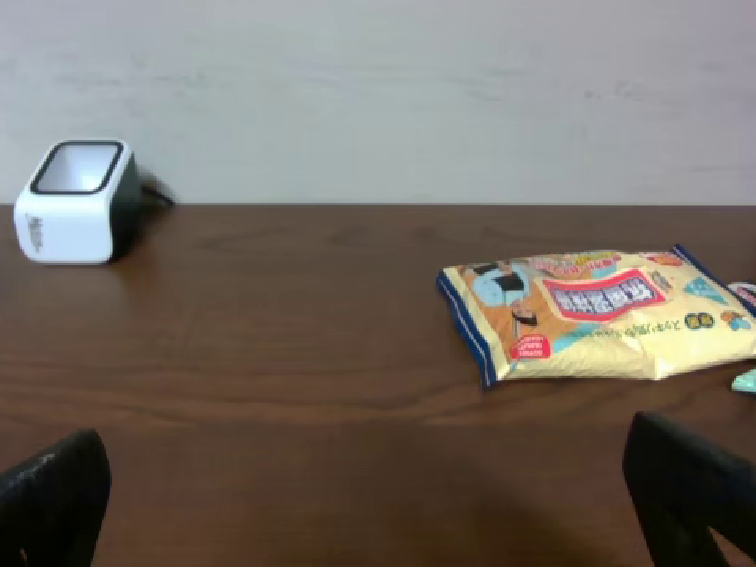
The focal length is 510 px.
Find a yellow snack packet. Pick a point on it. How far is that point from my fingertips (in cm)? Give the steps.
Where the fingertips would meet: at (351, 468), depth ~ 9.5 cm
Yellow snack packet: at (607, 314), depth ~ 36.7 cm
Ahead = object depth - fingertip depth = 36.7 - 9.5 = 27.2 cm
Right of the fingertips ~ 18.4 cm
Down from the fingertips ~ -1.1 cm
Distance = sqrt(ahead**2 + right**2 + down**2) = sqrt(27.2**2 + 18.4**2 + (-1.1)**2) = 32.9 cm
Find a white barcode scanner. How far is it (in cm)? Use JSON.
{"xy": [79, 199], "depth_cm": 45.5}
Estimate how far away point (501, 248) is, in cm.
52.3
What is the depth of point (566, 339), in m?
0.349
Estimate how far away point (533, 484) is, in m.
0.283
